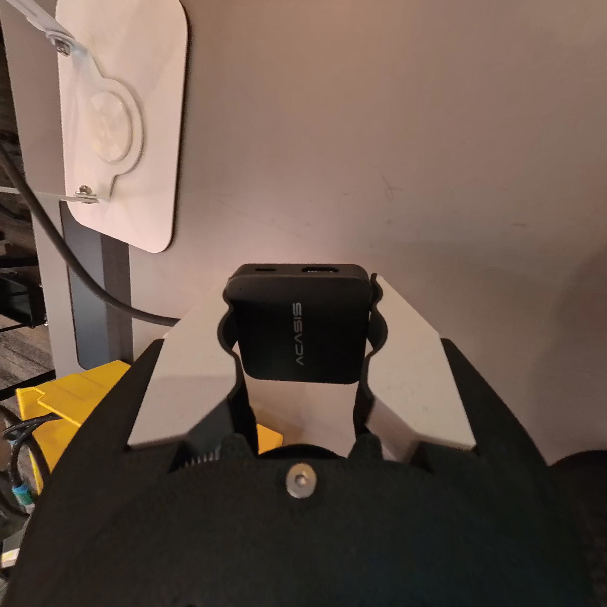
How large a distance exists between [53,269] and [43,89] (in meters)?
0.220

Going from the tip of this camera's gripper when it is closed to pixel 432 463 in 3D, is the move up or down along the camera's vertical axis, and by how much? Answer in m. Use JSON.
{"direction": "down", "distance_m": 0.050}

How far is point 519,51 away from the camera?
156mm

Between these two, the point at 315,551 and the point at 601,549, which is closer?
the point at 315,551

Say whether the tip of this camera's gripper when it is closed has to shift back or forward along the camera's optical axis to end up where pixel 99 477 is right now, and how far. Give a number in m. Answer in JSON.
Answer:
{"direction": "back", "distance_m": 0.098}

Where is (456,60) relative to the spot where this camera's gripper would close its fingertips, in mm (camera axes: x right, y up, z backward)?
(100, 143, -15)

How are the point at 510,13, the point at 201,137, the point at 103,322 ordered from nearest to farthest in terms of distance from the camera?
the point at 510,13 < the point at 201,137 < the point at 103,322

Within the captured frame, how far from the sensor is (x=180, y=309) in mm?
304

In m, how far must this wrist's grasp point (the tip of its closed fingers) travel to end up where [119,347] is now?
0.344

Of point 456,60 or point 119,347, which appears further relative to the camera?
point 119,347

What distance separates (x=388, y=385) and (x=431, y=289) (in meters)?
0.159

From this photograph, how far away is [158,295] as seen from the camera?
0.311m

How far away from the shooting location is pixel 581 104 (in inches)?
6.01

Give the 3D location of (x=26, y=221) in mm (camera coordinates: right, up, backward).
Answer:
(-1591, 473, -1462)

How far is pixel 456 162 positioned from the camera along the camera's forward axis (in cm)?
18.0

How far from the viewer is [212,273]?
0.906ft

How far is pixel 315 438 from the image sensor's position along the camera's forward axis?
283 millimetres

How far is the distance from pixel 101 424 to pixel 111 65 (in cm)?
34.9

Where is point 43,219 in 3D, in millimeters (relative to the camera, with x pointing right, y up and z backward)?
(-193, 62, -189)

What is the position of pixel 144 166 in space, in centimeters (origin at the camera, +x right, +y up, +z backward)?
(-16.6, 14.3, -26.5)

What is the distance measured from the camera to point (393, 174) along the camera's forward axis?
195mm

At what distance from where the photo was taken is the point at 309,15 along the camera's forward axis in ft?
0.616

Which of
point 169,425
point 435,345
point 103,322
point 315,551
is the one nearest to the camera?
point 315,551

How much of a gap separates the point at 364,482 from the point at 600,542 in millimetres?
298

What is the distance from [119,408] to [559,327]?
261 millimetres
